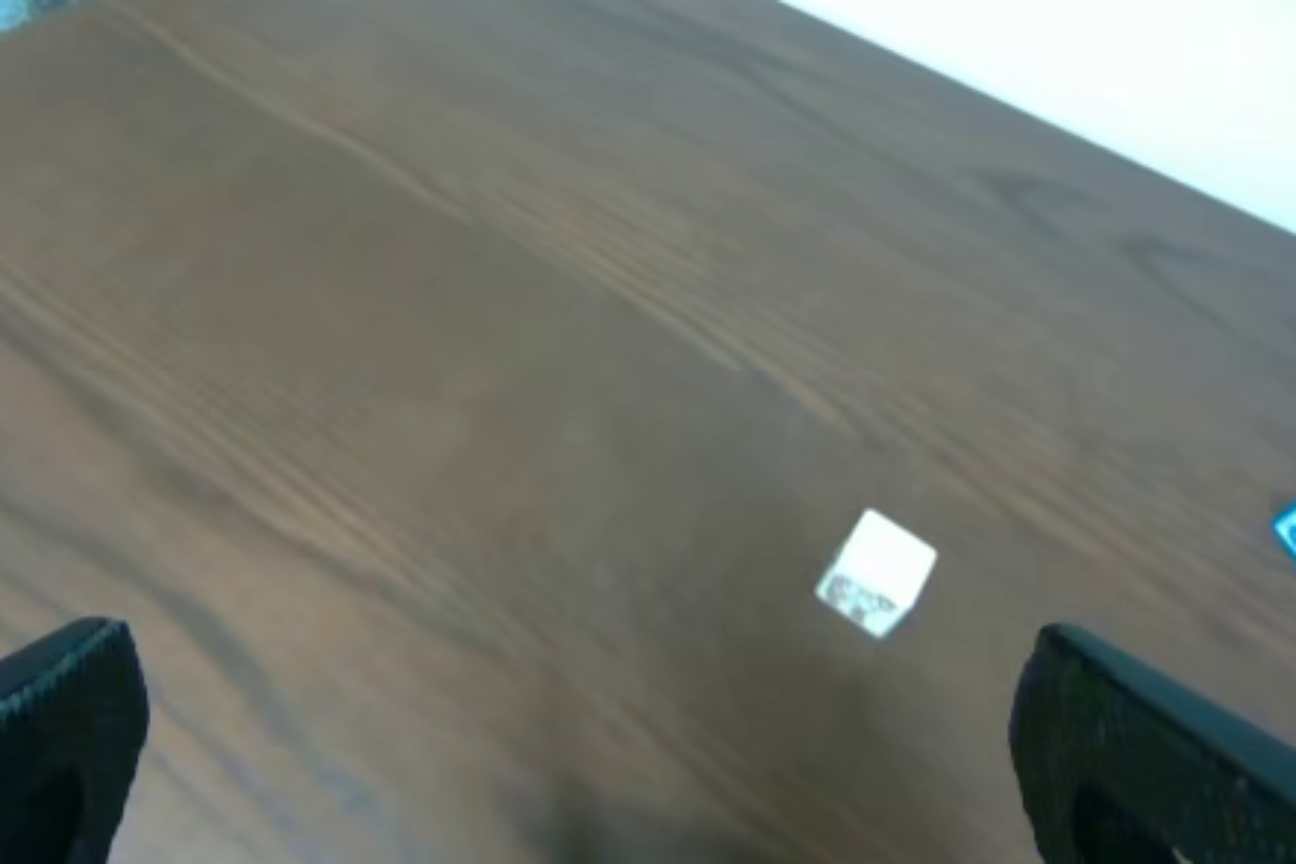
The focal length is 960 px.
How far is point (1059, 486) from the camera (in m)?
0.438
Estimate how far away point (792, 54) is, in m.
0.652
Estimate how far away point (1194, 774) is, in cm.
6.9
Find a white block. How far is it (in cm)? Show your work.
Pixel: (874, 580)
Edge pixels: (850, 615), (906, 532)
Size in pixels = sqrt((906 - 850)^2 + (615 - 532)^2) = 100 px
True size: about 3.9 cm
Depth = focal length * true size / size in pixels = 960 * 3.9 / 100 = 37.4 cm
